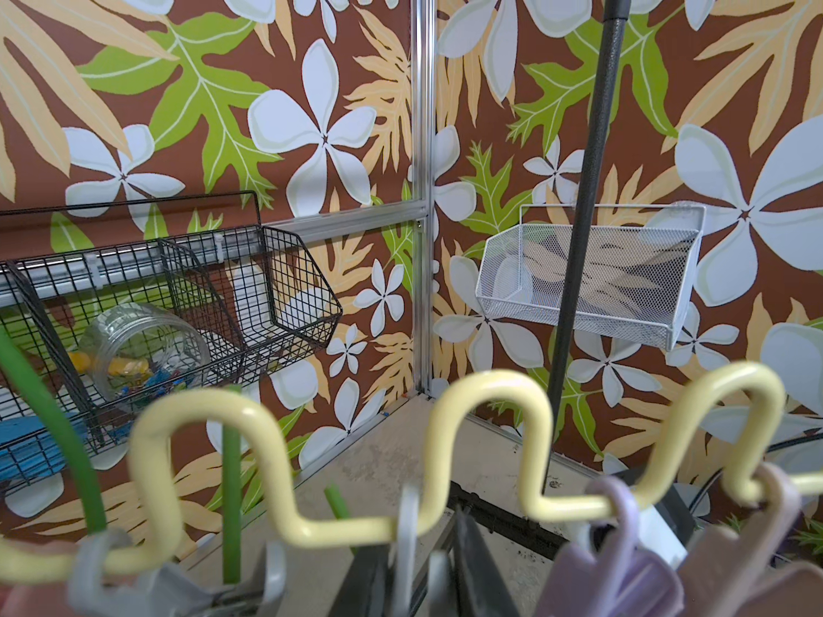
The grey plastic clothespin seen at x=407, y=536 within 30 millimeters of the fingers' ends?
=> yep
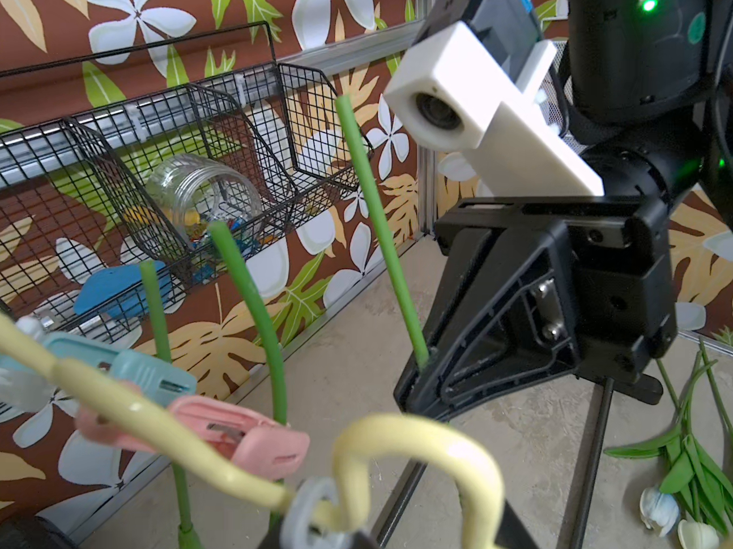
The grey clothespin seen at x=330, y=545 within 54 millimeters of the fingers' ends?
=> yep
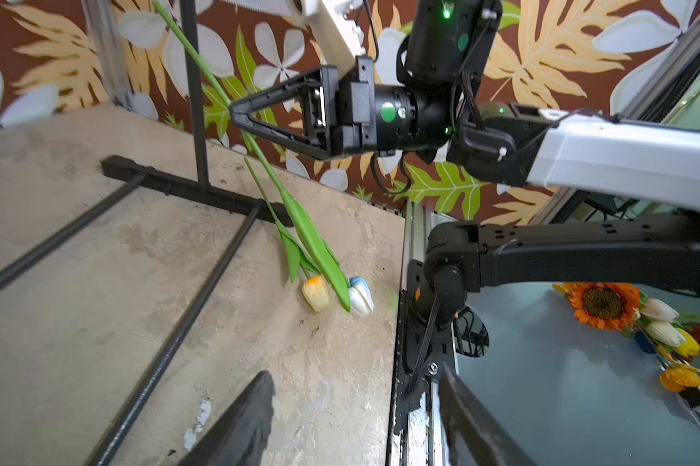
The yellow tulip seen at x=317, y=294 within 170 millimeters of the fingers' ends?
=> nope
